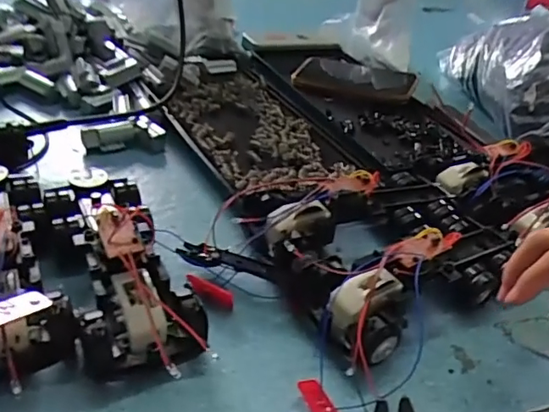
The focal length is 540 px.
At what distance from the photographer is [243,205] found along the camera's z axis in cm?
44.6

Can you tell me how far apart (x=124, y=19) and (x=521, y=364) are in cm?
66.0

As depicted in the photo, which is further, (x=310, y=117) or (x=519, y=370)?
(x=310, y=117)

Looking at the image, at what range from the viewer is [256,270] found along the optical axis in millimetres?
389

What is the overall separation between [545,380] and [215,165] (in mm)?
335

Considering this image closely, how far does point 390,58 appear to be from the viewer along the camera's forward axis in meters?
0.798

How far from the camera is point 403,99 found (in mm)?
701

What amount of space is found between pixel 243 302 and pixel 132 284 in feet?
0.280

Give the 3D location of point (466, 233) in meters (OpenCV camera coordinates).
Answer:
(0.159, 0.023, 0.445)

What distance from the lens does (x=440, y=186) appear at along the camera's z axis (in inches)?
19.96

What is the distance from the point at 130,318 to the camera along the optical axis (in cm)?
32.1

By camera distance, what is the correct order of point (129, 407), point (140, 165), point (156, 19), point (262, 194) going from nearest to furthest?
1. point (129, 407)
2. point (262, 194)
3. point (140, 165)
4. point (156, 19)

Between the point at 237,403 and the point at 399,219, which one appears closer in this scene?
the point at 237,403

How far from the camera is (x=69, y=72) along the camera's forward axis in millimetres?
642

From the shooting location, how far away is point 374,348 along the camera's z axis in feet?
1.102

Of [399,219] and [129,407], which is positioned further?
[399,219]

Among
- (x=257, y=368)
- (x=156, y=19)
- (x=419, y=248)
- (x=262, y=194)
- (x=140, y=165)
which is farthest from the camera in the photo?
(x=156, y=19)

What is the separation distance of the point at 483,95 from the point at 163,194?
0.444m

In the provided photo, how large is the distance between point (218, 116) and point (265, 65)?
186 mm

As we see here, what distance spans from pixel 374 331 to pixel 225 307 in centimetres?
10.6

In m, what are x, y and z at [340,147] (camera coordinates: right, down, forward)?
(0.072, -0.064, 0.589)

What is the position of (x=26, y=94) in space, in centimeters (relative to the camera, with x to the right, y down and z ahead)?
(-28.9, -13.0, 62.6)

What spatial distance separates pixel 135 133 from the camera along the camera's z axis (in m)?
0.564
